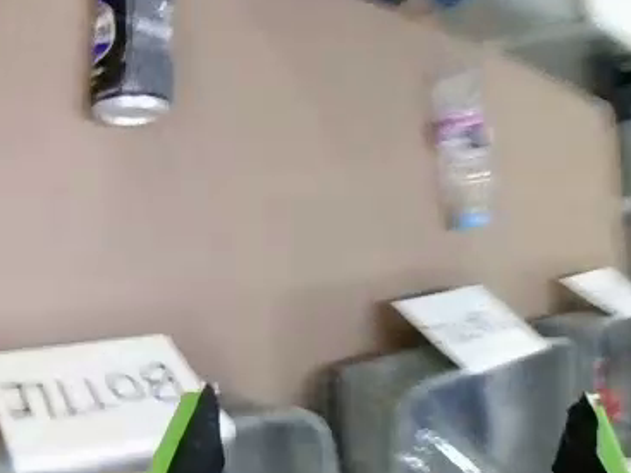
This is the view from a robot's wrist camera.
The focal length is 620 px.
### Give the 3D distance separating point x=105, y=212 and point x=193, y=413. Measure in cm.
30.6 centimeters

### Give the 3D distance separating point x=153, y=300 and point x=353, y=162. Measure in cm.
23.3 centimeters

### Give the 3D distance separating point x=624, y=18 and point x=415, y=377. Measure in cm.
109.8 centimeters

